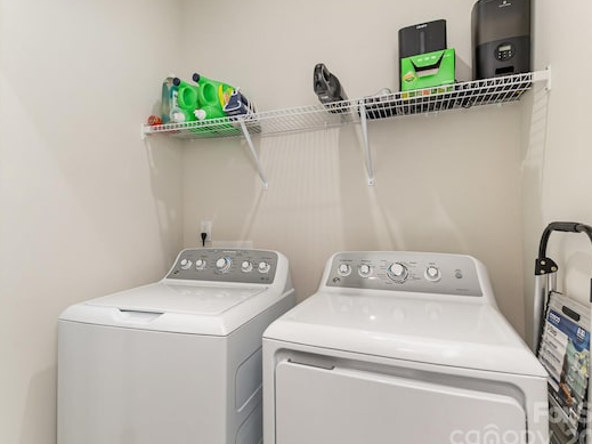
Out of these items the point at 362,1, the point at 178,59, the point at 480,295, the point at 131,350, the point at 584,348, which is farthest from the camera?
the point at 178,59

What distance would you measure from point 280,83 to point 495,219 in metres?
1.28

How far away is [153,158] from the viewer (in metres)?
1.74

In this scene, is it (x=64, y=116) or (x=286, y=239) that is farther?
(x=286, y=239)

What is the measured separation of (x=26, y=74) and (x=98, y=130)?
0.32 meters

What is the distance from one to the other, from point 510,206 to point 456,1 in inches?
38.2

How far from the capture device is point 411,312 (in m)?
1.08

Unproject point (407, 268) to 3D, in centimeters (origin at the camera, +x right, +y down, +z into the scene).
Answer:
(46, 19, 135)

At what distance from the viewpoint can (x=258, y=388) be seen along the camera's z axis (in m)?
1.13

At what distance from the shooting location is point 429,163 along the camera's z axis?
157cm

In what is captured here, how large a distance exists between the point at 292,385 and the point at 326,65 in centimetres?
154

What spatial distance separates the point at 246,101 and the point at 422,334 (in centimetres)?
132

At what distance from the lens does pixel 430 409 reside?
0.77 m

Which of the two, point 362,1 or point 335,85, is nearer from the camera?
point 335,85

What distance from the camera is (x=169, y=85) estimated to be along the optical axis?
1.71 m

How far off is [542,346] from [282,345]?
0.79 m

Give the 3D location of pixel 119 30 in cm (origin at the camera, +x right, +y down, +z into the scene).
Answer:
(-84, -90, 153)

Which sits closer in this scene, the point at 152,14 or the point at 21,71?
the point at 21,71

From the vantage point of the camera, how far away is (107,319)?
1039mm

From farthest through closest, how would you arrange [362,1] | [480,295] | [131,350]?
[362,1] > [480,295] > [131,350]

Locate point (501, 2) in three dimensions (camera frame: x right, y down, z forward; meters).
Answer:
(0.79, -0.84, 1.29)

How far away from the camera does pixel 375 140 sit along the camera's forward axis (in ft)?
5.43

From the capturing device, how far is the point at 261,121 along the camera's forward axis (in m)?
1.73
